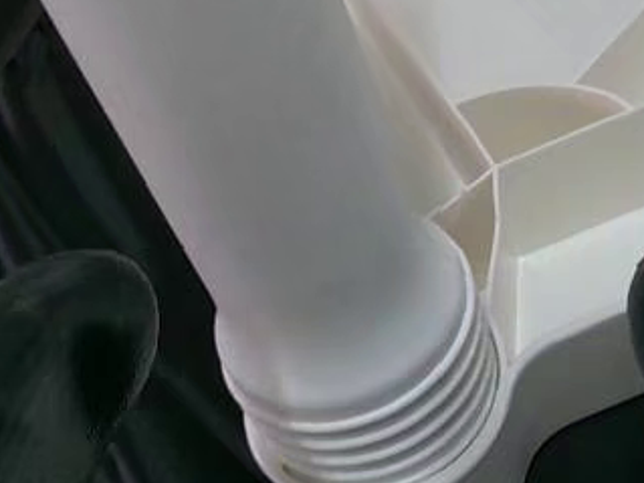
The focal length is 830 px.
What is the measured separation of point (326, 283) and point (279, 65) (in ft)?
0.106

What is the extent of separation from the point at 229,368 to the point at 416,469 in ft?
0.107

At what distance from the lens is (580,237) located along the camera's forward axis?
0.163 meters

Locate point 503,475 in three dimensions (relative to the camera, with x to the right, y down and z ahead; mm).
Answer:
(30, 39, 139)

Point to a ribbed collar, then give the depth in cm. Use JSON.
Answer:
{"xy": [372, 431], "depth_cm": 12.2}

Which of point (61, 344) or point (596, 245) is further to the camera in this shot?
point (596, 245)

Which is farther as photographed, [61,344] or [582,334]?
[582,334]

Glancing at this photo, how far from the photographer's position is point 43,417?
7.4 centimetres

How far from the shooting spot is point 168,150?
99 mm

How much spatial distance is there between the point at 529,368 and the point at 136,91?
8.2 cm

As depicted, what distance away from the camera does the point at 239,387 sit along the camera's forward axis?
130 millimetres

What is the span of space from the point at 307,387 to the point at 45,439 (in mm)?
52

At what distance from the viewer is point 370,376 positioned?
119 mm

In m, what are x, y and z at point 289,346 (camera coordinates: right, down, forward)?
(-0.004, 0.015, 0.119)

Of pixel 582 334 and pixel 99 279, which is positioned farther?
pixel 582 334

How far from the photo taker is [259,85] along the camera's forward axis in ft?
0.306

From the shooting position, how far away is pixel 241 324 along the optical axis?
0.120 m

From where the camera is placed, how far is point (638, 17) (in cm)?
19.2
